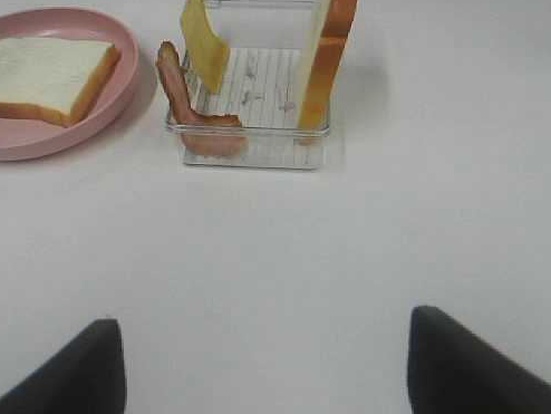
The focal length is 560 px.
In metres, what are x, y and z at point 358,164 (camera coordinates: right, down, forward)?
(0.071, -0.036, 0.479)

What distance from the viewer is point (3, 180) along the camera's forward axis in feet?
1.535

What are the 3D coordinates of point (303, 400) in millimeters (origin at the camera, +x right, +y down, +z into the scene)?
(18, 120, 350)

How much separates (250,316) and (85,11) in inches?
14.90

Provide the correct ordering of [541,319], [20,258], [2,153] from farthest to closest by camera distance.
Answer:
[2,153] → [20,258] → [541,319]

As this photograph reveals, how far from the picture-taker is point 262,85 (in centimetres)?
54.6

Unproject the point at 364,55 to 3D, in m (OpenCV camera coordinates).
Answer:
(0.090, -0.155, 0.574)

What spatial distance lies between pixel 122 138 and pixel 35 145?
0.074 m

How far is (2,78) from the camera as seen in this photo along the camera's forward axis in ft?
1.682

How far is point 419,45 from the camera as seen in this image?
58.3cm

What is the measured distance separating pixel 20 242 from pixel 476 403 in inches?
16.03

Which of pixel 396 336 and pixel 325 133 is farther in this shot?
pixel 325 133

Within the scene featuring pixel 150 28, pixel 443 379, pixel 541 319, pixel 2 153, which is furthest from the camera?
pixel 150 28

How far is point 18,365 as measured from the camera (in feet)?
1.198

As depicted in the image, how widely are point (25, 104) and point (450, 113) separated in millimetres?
383

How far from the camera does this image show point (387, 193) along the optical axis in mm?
457

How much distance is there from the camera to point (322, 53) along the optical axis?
1.376 feet

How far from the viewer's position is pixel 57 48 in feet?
1.780

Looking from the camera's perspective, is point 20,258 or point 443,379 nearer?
point 443,379

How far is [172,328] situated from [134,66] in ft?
0.844

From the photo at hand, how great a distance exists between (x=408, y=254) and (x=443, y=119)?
6.17 inches

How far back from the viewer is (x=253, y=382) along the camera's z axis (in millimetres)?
357

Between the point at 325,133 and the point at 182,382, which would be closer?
the point at 182,382
